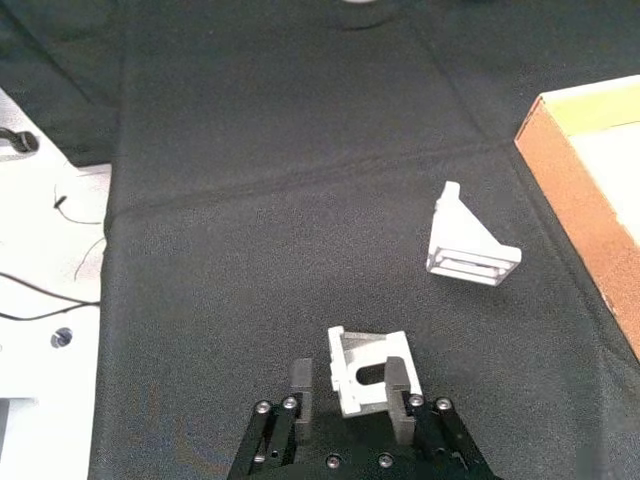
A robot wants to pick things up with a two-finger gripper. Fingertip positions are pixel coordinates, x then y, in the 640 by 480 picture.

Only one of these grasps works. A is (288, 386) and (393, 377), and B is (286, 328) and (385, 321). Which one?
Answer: A

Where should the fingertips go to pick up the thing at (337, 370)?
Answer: [[307, 385], [369, 373]]

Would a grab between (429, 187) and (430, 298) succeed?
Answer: Yes

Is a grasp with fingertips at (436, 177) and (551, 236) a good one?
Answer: No

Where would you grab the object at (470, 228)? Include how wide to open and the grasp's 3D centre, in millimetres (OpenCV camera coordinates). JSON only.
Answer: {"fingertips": [[410, 212], [526, 281]], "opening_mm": 73, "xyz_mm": [82, 2, 220]}

